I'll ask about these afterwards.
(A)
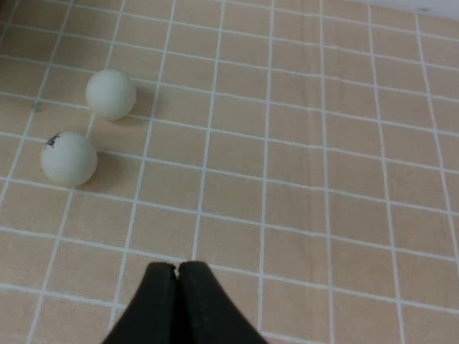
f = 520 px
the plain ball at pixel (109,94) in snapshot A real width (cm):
4
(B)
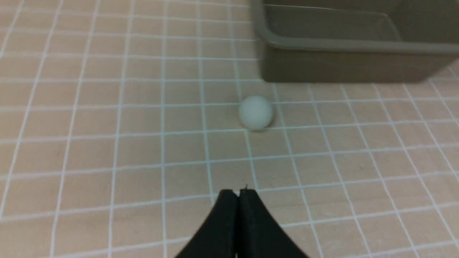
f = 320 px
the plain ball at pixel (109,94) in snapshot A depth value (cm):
40
